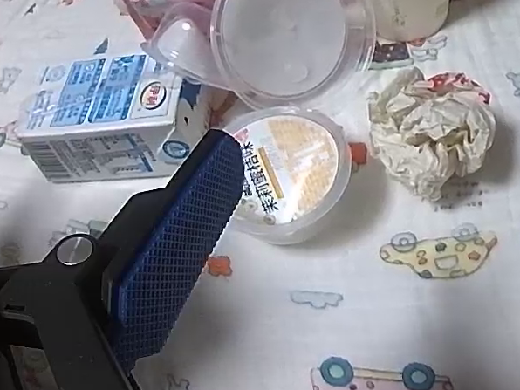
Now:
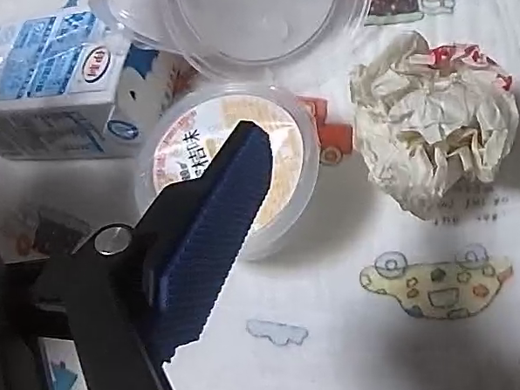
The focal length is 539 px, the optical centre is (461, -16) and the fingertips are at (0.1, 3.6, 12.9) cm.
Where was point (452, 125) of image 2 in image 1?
[450, 126]
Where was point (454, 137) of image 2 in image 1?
[451, 136]
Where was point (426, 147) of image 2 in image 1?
[431, 143]
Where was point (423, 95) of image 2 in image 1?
[428, 106]
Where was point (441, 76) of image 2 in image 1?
[438, 96]
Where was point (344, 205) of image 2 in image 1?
[363, 200]
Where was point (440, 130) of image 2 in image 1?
[442, 129]
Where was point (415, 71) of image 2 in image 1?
[419, 93]
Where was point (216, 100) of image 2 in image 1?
[263, 120]
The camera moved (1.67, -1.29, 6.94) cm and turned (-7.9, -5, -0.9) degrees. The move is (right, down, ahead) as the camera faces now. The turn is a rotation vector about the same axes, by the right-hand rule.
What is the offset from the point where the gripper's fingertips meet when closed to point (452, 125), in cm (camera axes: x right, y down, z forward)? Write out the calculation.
Same point in image 1: (450, 126)
Lens distortion: small
Without the rotation = (450, 126) rotated by (7.9, 5, 0.9) degrees = (495, 49)
Disparity in y = 49 - 125 = -76 px
Pixels from centre = 49 - (-16) = 65 px
Depth = (focal length * move down - pixels from centre * move ahead) / disparity = (539 * (-1.29) - 65 * 6.94) / (-76) = (-695.31 - 451.1) / (-76) = -1146.41 / (-76) = 15.1 cm
Right of the camera ~ -0.3 cm
Down from the camera ~ 4.1 cm
From the fingertips = (right, down, depth) - fingertips = (-0.3, 4.1, 15.1) - (0.1, 3.6, 12.9) = (-0.4, 0.5, 2.2) cm
If I closed now, would that point be between the fingertips? no
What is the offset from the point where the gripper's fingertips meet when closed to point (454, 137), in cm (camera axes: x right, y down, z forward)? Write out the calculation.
Same point in image 1: (451, 136)
Lens distortion: small
Without the rotation = (451, 136) rotated by (7.9, 5, 0.9) degrees = (496, 59)
Disparity in y = 59 - 137 = -78 px
Pixels from centre = 59 - (-16) = 75 px
Depth = (focal length * move down - pixels from centre * move ahead) / disparity = (539 * (-1.29) - 75 * 6.94) / (-78) = (-695.31 - 520.5) / (-78) = -1215.81 / (-78) = 15.6 cm
Right of the camera ~ -0.2 cm
Down from the camera ~ 4.6 cm
From the fingertips = (right, down, depth) - fingertips = (-0.2, 4.6, 15.6) - (0.1, 3.6, 12.9) = (-0.3, 1.0, 2.7) cm
If I closed now, would that point be between the fingertips? no
